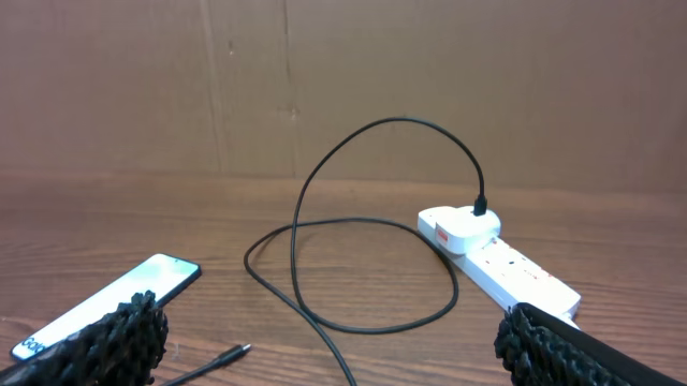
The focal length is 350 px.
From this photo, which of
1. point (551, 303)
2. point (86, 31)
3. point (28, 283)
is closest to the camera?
point (551, 303)

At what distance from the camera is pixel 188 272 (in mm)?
393

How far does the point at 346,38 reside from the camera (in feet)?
1.794

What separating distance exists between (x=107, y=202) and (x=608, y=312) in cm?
70.2

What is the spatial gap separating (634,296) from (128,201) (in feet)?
2.310

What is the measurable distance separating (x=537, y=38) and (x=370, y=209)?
1.160 feet

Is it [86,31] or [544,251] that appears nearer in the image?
[544,251]

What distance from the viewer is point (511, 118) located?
1.845 feet

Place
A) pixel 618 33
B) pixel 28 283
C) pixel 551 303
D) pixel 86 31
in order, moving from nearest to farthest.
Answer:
pixel 551 303 → pixel 28 283 → pixel 618 33 → pixel 86 31

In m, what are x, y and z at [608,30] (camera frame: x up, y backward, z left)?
(0.230, -0.493, -0.383)

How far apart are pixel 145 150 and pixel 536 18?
712mm

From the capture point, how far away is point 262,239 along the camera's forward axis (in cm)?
46.4

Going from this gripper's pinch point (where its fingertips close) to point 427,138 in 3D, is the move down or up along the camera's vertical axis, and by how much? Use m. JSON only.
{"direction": "up", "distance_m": 0.125}

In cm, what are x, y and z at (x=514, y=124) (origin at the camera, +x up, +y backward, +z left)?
(10.9, -56.6, -28.5)

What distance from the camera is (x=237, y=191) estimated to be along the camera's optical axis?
608 mm

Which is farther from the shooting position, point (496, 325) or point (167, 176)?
point (167, 176)

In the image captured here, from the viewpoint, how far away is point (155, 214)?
0.537 meters

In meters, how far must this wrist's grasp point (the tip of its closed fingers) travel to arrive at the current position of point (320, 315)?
0.265

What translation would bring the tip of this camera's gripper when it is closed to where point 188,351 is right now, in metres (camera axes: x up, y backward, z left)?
(-0.107, -0.212, 0.135)

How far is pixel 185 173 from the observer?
685mm

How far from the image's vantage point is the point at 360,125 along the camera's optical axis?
60.3 cm

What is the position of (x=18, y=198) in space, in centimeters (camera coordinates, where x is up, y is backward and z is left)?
(-1.3, -59.8, 55.7)

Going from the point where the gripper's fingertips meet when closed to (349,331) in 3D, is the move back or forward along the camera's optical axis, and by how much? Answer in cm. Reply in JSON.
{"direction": "forward", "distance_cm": 23.0}

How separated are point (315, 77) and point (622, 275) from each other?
1.627ft

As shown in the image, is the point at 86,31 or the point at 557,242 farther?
the point at 86,31

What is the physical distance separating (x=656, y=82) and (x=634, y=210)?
19.3cm

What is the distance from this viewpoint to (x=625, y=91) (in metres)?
0.522
